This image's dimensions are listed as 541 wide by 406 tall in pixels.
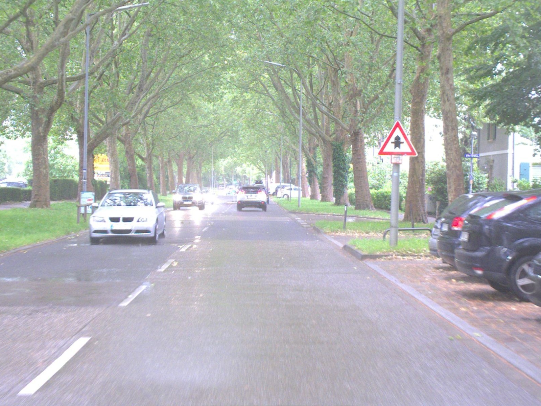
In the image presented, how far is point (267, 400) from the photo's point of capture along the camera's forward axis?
8242 millimetres

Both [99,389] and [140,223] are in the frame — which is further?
[140,223]

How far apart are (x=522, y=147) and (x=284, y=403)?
61712 mm

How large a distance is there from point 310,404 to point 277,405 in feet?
0.90

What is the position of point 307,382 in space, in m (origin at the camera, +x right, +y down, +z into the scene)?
(0.29, 1.37, 8.95)

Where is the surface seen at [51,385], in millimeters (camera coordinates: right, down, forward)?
(-1688, 1396, 8940)

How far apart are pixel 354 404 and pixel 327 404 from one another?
23 cm

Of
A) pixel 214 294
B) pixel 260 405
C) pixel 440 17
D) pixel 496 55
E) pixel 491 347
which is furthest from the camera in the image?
pixel 496 55

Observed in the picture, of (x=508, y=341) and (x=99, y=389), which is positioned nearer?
(x=99, y=389)

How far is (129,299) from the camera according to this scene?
14.8m

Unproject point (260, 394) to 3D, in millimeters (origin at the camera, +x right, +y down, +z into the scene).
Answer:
(-73, 1402, 8562)

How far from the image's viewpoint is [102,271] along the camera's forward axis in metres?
19.7

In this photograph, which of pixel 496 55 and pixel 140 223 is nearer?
pixel 140 223

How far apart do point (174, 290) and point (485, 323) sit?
5.21 m

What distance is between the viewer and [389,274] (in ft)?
64.9

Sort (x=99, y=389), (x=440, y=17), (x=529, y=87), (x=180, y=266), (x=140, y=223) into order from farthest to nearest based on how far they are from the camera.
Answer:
(x=440, y=17)
(x=529, y=87)
(x=140, y=223)
(x=180, y=266)
(x=99, y=389)

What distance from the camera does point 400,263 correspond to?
22.2 m

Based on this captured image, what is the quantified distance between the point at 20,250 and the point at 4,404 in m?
18.2

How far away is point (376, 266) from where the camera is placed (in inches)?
848

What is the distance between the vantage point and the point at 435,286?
17037 mm

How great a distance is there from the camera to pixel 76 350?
10.5 metres

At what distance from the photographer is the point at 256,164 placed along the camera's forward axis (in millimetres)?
24270

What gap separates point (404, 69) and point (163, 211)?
3383 centimetres
